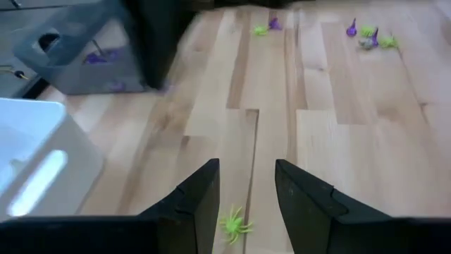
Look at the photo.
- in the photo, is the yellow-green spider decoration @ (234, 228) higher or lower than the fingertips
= lower
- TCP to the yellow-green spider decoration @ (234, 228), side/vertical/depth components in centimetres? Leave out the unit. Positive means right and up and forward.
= [-0.4, -9.4, 6.1]
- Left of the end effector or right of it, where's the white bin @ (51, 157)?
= left
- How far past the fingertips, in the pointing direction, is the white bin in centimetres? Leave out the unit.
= 7.8
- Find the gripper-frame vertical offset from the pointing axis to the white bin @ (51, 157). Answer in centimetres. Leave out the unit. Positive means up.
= -3.5
